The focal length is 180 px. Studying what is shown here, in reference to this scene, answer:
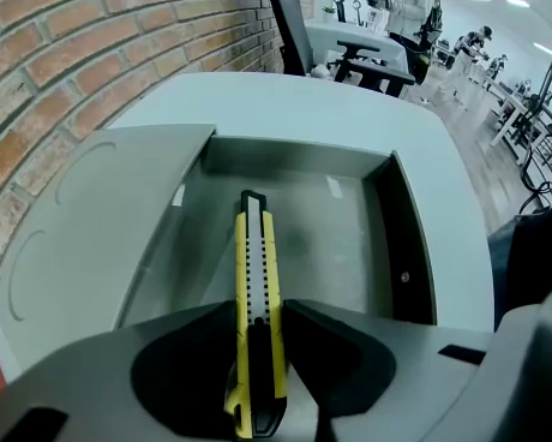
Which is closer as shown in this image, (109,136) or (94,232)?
(94,232)

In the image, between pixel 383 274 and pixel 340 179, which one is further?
pixel 340 179

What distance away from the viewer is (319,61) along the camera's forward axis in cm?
176.8

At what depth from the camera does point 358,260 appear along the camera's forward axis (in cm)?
13.0

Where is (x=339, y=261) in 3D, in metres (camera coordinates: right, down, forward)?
(0.046, 0.029, 0.129)

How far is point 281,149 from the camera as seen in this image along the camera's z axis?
145 millimetres

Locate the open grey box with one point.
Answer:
(352, 231)

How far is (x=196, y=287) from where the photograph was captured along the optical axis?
11.4 centimetres

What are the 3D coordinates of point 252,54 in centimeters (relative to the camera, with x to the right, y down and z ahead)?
(-8.7, -74.4, 62.7)

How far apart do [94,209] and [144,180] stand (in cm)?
4.5

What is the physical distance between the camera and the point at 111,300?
0.07 meters

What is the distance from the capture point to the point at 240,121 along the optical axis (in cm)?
20.7

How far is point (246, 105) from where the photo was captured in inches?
9.07

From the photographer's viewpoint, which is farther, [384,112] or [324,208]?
[384,112]

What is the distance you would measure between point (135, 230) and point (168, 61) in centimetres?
46.7

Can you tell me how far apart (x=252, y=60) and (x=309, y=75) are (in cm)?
27.9

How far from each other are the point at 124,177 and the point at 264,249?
11.7cm

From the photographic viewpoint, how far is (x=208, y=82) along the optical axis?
285 mm
